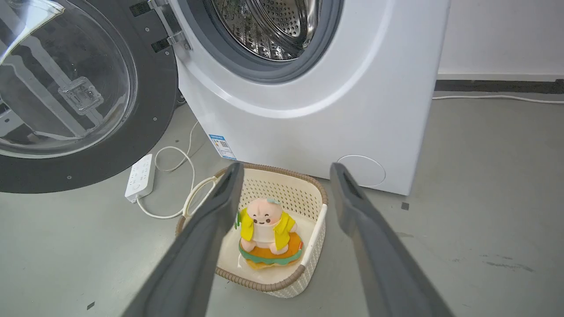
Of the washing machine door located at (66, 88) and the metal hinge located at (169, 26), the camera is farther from the metal hinge.
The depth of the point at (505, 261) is 38.7 cm.
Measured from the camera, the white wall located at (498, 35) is 61.0 cm away.
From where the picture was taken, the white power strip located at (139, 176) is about 85.8 cm away.
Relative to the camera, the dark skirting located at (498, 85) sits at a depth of 69.0 cm.
